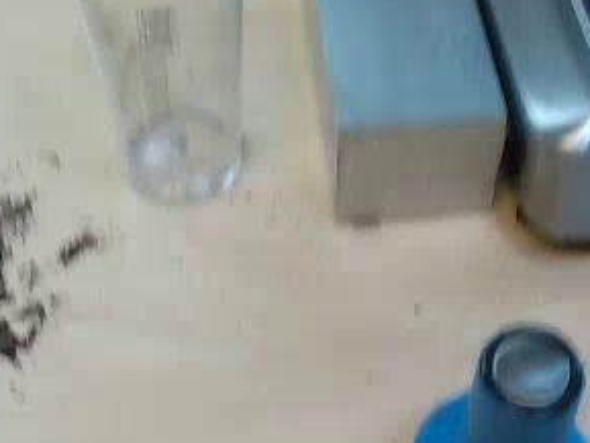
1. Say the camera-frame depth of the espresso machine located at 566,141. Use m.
0.356 metres
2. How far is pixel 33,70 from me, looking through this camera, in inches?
17.1 inches
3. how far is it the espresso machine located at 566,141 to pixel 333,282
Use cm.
8.3 centimetres
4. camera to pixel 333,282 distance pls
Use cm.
38.3 centimetres
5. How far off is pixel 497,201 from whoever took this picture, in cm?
40.0 centimetres
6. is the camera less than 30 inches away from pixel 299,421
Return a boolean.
true
